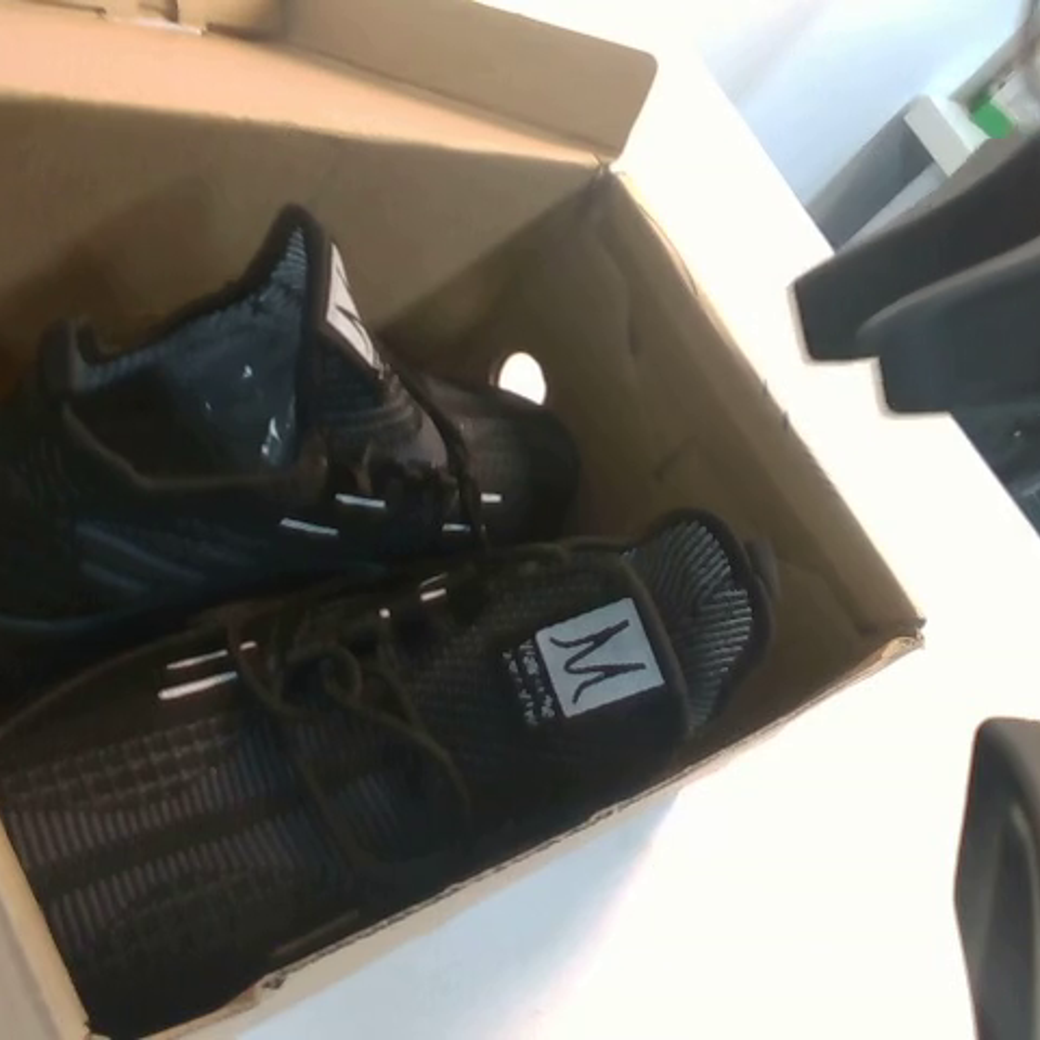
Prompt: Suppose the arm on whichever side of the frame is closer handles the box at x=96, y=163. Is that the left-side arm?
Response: Yes

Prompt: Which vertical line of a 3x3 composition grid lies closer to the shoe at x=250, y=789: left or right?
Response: Left

